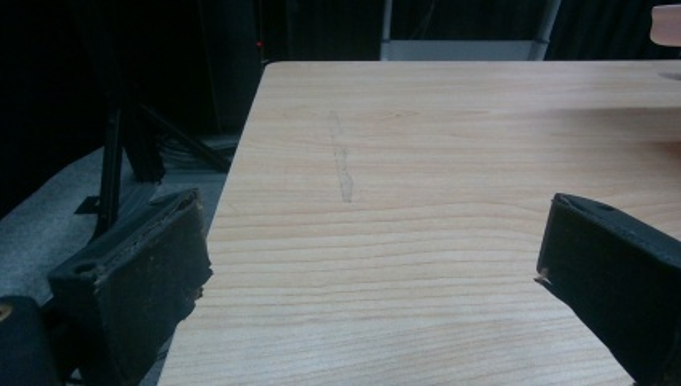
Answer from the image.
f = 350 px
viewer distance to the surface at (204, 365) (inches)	5.2
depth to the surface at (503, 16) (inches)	44.0
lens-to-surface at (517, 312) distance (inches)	6.3
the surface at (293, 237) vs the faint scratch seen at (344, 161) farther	faint scratch seen at (344, 161)
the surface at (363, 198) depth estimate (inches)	8.8
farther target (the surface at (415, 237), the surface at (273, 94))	surface at (273, 94)
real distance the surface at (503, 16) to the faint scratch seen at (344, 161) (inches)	45.1
